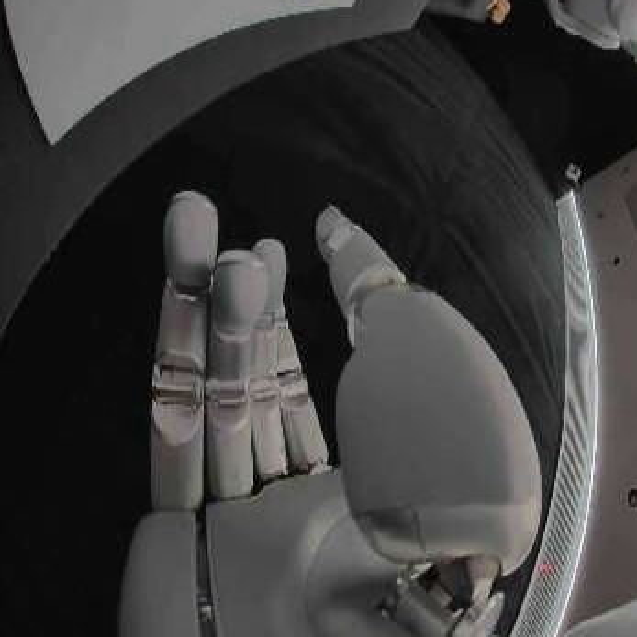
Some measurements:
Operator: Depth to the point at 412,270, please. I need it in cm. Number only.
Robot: 82.5
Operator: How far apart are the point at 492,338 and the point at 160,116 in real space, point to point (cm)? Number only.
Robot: 124.5
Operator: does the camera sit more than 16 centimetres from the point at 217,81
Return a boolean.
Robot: True
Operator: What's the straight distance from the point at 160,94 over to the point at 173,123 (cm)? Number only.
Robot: 3.9
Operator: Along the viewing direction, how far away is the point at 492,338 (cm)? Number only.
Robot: 96.0
